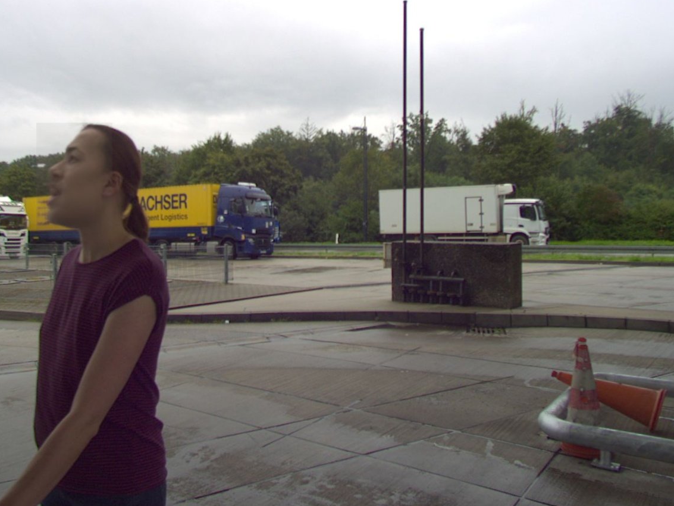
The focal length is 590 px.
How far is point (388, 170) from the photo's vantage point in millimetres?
48790

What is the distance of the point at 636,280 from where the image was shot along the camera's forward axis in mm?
17749

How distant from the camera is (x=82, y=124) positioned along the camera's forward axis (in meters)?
1.25

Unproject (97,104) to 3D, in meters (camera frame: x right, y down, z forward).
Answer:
(-0.51, -0.31, 1.21)

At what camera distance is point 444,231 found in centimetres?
3781

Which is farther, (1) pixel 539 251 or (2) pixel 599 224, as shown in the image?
(2) pixel 599 224

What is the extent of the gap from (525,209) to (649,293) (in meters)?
22.2

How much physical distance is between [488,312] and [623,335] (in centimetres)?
188

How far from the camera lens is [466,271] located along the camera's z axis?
10202 mm

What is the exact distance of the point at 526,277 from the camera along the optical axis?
10306 millimetres

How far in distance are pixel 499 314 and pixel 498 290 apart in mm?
699

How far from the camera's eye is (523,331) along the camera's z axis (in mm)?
9046

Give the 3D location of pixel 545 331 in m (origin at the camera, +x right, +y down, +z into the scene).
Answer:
(2.97, 1.08, 8.99)

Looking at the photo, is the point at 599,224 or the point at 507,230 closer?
the point at 507,230

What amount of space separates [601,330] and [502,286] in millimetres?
1615

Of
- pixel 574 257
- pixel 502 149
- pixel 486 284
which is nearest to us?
pixel 486 284

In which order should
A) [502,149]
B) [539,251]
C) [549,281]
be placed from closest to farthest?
[549,281] → [539,251] → [502,149]

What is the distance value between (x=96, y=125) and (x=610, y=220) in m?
46.6

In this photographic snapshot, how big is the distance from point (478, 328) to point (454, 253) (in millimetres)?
1399

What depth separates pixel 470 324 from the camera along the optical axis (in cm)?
947

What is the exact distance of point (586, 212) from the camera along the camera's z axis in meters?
43.1

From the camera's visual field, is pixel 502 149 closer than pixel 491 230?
No

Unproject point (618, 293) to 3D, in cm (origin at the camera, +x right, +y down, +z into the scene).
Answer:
(625, 86, 1409)
